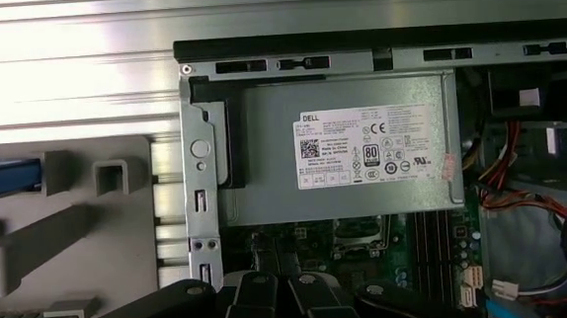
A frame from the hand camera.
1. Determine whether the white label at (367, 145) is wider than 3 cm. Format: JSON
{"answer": true}
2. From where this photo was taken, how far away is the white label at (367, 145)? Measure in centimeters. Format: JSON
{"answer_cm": 21.7}
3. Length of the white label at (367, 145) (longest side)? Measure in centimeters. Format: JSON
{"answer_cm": 7.6}
